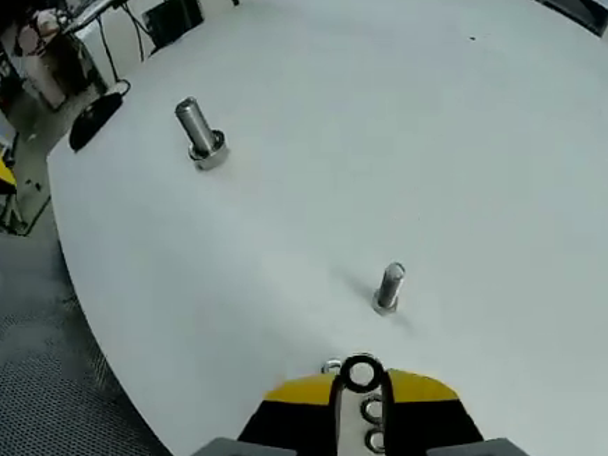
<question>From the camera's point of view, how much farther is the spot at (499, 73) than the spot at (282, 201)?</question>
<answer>4.9 cm</answer>
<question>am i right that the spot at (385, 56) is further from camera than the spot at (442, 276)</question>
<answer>yes</answer>
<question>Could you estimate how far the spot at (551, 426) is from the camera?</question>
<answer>11.1 cm</answer>
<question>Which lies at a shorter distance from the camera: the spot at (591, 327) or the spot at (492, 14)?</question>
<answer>the spot at (591, 327)</answer>
